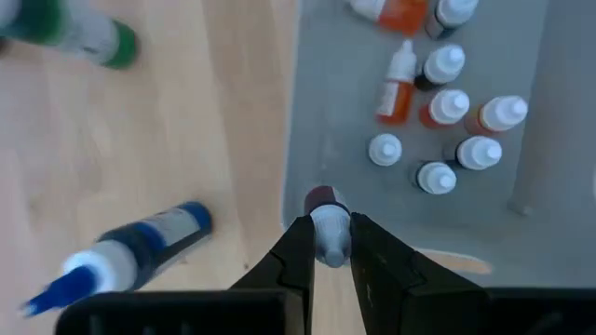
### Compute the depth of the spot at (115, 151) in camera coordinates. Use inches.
About 9.4 in from the camera.

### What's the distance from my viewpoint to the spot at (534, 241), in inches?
Estimated at 7.4 in.

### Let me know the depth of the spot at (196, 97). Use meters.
Estimated at 0.224 m.

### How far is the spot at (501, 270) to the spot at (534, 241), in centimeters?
approx 2.7 cm

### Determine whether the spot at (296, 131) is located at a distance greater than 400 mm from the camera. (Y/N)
N

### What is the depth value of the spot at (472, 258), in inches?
Approximately 7.7 in.

